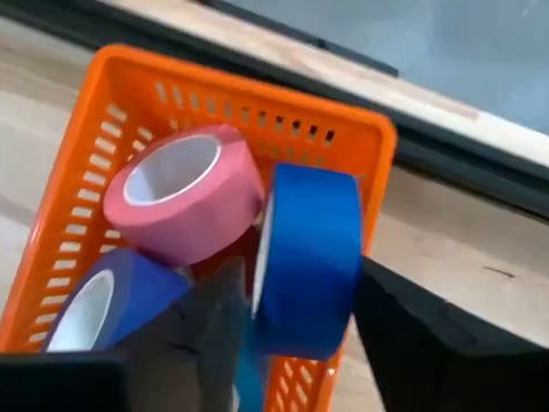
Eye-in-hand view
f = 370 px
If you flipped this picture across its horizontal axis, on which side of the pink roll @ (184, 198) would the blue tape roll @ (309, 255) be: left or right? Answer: Right.
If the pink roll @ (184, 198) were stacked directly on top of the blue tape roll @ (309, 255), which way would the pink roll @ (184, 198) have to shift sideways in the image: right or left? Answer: Right.
